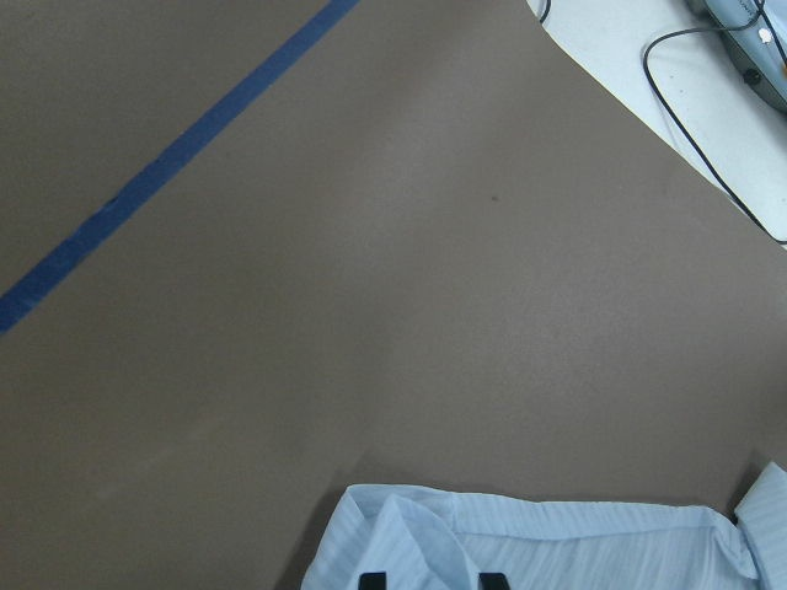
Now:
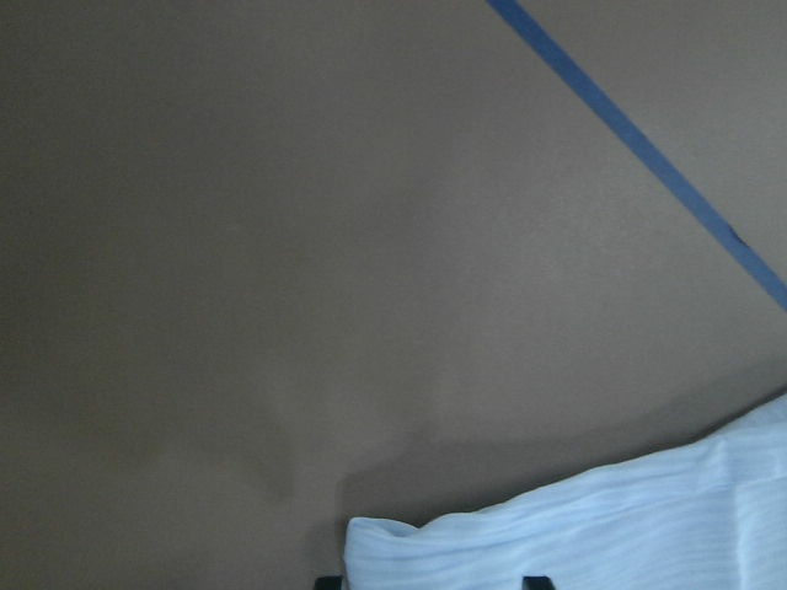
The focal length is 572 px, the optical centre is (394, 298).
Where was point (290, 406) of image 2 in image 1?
out of view
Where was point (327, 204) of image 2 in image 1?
out of view
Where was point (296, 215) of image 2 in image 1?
out of view
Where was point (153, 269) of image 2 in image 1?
out of view
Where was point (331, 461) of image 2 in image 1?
out of view
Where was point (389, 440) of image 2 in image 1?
out of view
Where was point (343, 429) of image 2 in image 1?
out of view
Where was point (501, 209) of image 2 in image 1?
out of view
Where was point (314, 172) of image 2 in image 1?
out of view
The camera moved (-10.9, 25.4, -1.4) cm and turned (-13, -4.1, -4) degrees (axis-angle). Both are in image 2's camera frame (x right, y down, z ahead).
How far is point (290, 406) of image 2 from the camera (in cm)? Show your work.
Match in image 1: out of view, so can't triangulate
Depth ≈ 18.9 cm
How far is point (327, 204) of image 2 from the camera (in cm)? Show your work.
Match in image 1: out of view, so can't triangulate
Depth ≈ 19.7 cm
